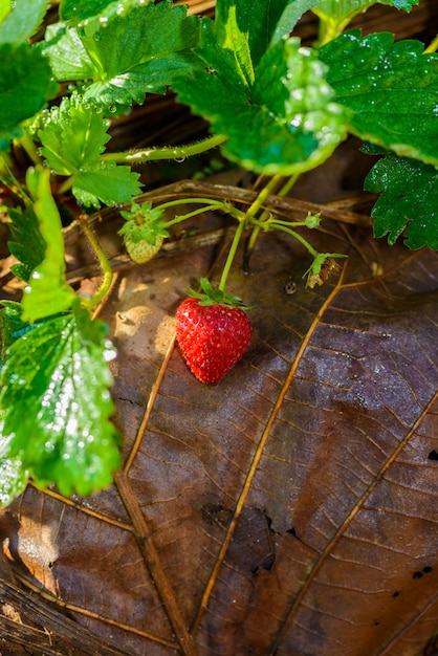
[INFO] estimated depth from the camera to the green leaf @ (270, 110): 10.9 in.
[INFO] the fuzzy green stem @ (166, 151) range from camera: 13.1 in.
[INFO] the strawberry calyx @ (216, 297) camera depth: 13.0 in.
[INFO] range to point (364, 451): 13.2 in.
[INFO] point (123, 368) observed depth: 13.4 in.
